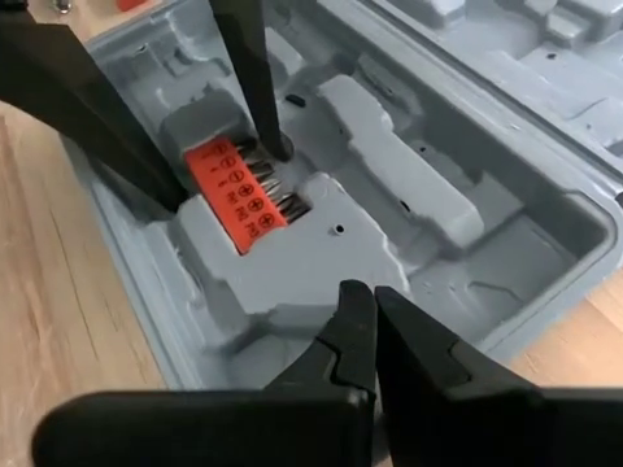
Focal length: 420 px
The range from the camera to the holder seen at column 234, row 182 is 15.0cm.
The z-distance from the camera to the point at column 373, row 68 is 16.6cm.
From the look of it, the point at column 166, row 252 is 14.2cm from the camera.
Of the point at column 199, row 160 and the point at column 331, row 231, nearest the camera position is the point at column 331, row 231.
The straight-line distance between the point at column 199, row 160 and the point at column 487, row 135 is 10.2cm.
The point at column 331, row 231 and the holder seen at column 234, row 182 sit about 4.2cm from each other.
